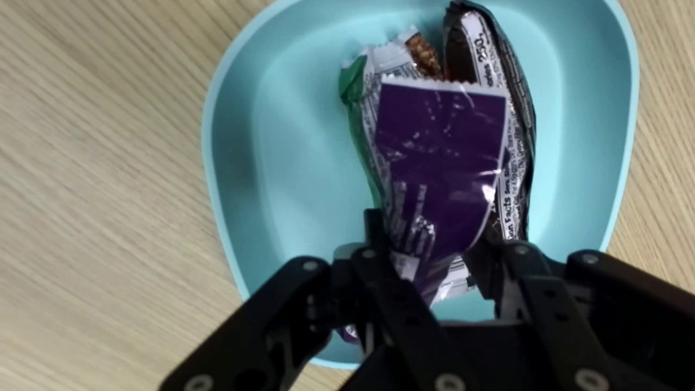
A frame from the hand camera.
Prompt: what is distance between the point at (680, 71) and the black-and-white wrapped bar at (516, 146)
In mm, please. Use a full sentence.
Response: A straight line from the point at (680, 71) to the black-and-white wrapped bar at (516, 146) would be 110 mm long.

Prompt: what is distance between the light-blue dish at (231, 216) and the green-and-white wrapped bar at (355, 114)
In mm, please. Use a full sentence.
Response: A straight line from the light-blue dish at (231, 216) to the green-and-white wrapped bar at (355, 114) would be 69 mm long.

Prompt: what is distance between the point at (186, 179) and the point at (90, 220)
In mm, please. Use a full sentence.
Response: A straight line from the point at (186, 179) to the point at (90, 220) would be 48 mm long.

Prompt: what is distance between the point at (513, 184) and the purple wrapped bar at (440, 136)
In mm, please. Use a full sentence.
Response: A straight line from the point at (513, 184) to the purple wrapped bar at (440, 136) would be 63 mm long.

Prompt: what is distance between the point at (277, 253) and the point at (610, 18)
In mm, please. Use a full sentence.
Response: A straight line from the point at (277, 253) to the point at (610, 18) would be 175 mm long.

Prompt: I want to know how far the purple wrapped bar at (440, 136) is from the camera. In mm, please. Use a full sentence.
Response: The purple wrapped bar at (440, 136) sits 125 mm from the camera.

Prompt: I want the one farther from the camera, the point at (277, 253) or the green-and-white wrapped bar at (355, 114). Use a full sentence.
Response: Out of the point at (277, 253) and the green-and-white wrapped bar at (355, 114), the one further from the camera is the point at (277, 253).

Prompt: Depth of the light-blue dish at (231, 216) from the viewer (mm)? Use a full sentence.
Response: Looking through the camera, the light-blue dish at (231, 216) is about 172 mm away.

